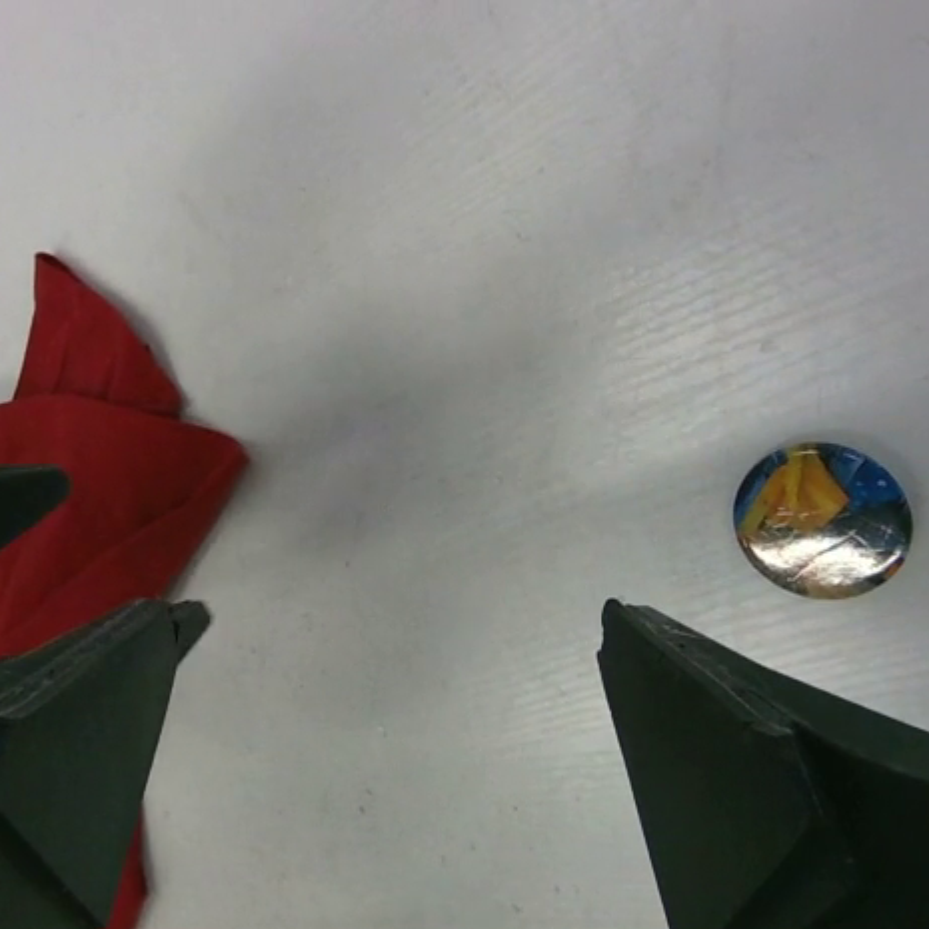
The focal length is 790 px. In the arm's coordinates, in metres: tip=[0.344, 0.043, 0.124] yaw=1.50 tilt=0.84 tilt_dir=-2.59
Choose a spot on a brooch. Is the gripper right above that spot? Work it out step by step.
Brooch: at (822, 520)
Spot straight below the gripper: (587, 469)
Offset right in the image ≈ 0.067 m
Offset up in the image ≈ -0.004 m
Image right, in the arm's axes = (cos(yaw), sin(yaw)) = (cos(1.50), sin(1.50)) = (0.071, 0.997)
Image up, in the arm's axes = (-sin(yaw), cos(yaw)) = (-0.997, 0.071)
Move = offset right × image right + offset up × image up = 0.067 × (0.071, 0.997) + (-0.004) × (-0.997, 0.071) = (0.009, 0.067) m
Goal = tip + move = (0.344, 0.043) + (0.009, 0.067) = (0.353, 0.110) m
Length of the move = √(0.009² + 0.067²) = 0.068 m
Lined up (within 0.02 m)? 0.068 ≥ 0.02, so no
